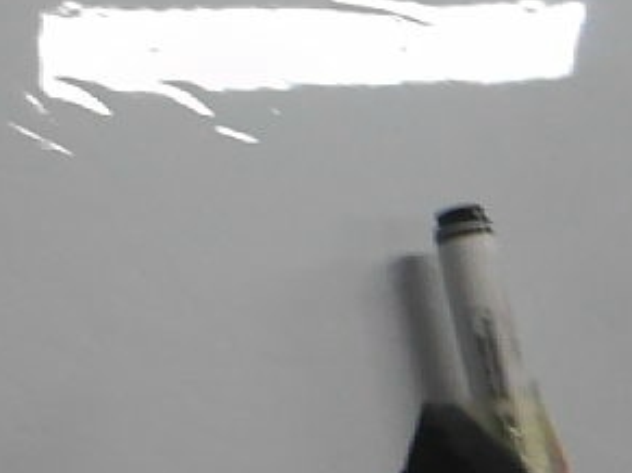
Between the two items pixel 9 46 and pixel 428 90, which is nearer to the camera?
pixel 9 46

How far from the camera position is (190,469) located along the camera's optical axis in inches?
10.88

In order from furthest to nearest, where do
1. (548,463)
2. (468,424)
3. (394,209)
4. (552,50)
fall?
1. (552,50)
2. (394,209)
3. (548,463)
4. (468,424)

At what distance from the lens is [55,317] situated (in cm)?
27.7

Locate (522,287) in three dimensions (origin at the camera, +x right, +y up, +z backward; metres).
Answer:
(0.059, -0.014, -0.319)

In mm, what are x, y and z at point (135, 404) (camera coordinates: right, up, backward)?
(-47, -44, -277)

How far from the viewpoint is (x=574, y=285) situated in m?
0.324

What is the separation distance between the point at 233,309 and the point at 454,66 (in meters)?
0.105

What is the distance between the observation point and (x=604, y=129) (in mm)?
341

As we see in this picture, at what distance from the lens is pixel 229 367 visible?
28.6 cm

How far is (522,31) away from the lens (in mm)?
341

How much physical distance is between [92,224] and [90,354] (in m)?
0.035

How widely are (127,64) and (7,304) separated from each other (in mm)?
77

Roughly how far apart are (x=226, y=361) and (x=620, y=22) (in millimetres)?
171

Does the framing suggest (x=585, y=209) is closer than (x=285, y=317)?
No

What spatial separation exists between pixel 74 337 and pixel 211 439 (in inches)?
1.74

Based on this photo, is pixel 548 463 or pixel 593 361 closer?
pixel 548 463

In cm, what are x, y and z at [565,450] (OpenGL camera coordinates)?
(6.8, -5.8, -31.0)

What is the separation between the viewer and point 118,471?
0.272 m

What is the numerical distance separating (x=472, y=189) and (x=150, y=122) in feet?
0.318

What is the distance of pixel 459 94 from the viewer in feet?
1.079

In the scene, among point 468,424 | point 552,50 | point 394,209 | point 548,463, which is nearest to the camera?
point 468,424

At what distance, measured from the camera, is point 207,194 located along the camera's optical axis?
0.297 metres
